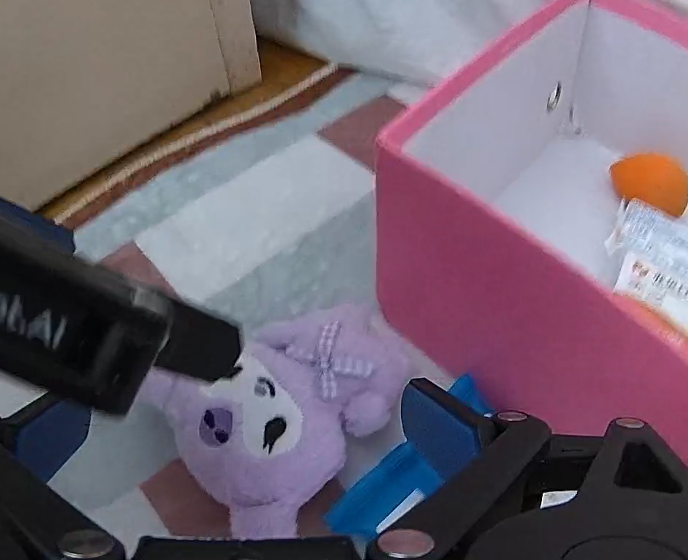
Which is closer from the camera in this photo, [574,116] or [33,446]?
[33,446]

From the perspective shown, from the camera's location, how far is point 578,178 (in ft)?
1.019

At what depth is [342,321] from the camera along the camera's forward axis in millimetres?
227

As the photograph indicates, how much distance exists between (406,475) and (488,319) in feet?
0.217

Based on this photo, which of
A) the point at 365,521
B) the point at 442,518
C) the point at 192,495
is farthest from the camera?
the point at 192,495

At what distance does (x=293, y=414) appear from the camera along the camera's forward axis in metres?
0.196

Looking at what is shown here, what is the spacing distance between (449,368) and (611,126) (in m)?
0.201

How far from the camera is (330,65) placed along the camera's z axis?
398 mm

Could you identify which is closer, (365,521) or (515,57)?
(365,521)

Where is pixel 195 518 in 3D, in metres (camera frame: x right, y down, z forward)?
(-0.058, 0.100, 0.205)

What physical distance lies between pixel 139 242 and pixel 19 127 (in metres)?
0.104

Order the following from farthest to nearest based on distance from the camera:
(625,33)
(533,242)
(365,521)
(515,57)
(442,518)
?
(625,33)
(515,57)
(365,521)
(533,242)
(442,518)

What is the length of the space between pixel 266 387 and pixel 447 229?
0.088 meters

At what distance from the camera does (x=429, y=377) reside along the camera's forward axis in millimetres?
244

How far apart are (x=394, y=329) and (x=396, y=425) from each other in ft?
0.170

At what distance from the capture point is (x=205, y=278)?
0.917ft

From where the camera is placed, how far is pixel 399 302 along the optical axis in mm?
239

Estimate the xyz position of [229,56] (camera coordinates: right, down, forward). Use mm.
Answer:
(-78, -160, 359)

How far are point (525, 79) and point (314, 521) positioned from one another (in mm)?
228

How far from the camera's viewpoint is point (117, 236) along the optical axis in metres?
0.300

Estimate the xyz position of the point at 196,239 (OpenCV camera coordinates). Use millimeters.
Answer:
(-82, -23, 296)

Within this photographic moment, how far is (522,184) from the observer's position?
0.308 meters

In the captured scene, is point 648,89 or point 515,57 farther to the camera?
point 648,89
